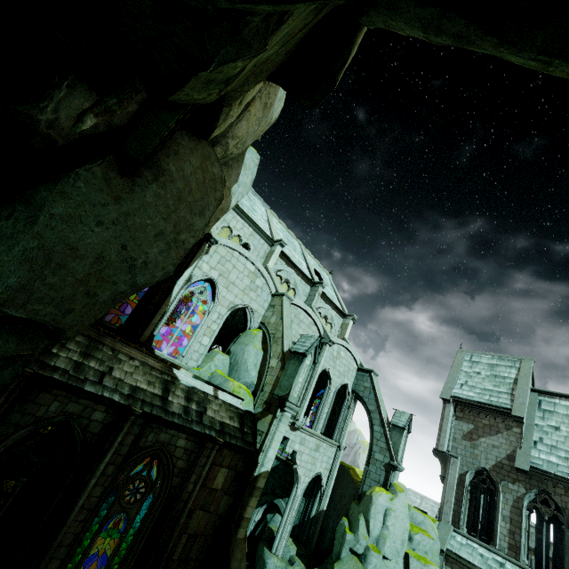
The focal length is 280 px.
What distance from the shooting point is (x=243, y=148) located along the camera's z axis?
11516 mm

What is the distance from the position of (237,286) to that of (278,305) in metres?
2.76

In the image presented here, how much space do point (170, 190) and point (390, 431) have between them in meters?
21.5

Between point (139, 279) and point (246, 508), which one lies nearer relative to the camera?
point (139, 279)

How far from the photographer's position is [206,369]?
1477 centimetres

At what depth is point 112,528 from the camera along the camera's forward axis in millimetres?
10680

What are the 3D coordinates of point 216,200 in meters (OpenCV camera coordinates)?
(-2.13, -2.64, 8.93)

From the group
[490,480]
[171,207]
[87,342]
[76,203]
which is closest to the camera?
[76,203]

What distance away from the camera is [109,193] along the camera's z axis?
19.1 ft

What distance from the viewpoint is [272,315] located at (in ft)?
56.7

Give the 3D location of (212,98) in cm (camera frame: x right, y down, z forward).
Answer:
(-121, -316, 483)

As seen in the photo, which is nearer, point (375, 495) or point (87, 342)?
point (87, 342)

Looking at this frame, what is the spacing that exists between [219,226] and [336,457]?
19379mm

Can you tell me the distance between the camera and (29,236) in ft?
16.6

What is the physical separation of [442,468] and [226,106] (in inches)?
1065

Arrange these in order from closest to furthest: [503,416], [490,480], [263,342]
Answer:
[263,342] < [503,416] < [490,480]

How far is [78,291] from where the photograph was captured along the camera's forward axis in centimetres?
633

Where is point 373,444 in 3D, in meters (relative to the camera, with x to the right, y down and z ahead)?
(6.44, 11.56, 20.50)

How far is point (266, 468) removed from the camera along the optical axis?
1190cm

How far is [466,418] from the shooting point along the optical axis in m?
22.6

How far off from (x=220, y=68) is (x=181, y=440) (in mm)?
11116

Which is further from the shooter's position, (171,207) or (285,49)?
(171,207)

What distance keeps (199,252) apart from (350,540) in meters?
18.6
